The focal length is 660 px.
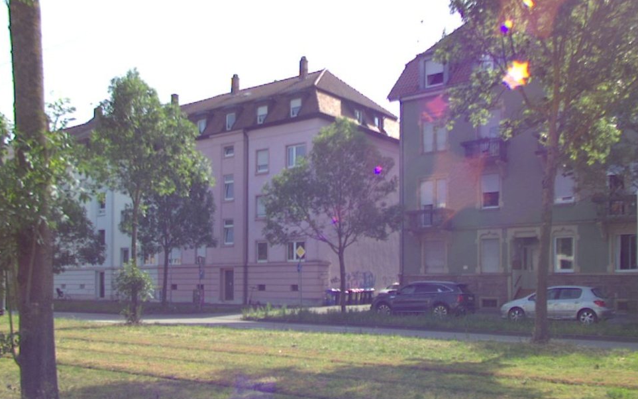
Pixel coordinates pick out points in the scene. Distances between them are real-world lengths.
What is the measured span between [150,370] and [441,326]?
1647 centimetres

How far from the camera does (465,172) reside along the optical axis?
37.3 meters

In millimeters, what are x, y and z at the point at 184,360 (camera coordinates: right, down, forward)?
(-2309, 2674, 11003)

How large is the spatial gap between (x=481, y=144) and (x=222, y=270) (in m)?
20.4

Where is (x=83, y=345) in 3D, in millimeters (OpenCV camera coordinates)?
(-5143, 3090, 13945)

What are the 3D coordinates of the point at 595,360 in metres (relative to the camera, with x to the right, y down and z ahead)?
(4.63, 2.65, 11.21)

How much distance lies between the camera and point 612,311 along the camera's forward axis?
980 inches

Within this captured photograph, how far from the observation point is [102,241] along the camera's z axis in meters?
48.9

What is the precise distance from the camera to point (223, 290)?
47.0 metres

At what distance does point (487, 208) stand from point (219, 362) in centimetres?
2863

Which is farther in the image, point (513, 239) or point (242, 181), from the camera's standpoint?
point (242, 181)

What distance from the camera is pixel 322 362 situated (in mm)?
10841

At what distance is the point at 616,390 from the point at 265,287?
124 ft

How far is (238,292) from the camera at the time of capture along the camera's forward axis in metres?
45.8

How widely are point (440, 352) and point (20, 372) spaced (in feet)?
24.8

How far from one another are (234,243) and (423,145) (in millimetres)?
15362

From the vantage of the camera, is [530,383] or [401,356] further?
[401,356]

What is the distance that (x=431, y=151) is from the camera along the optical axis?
3873cm

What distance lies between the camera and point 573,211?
33.7 meters

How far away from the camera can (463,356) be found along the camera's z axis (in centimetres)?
1178

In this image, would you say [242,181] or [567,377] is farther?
[242,181]

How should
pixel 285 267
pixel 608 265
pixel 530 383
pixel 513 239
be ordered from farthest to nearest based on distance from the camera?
1. pixel 285 267
2. pixel 513 239
3. pixel 608 265
4. pixel 530 383

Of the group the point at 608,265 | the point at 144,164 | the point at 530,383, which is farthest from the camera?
the point at 608,265
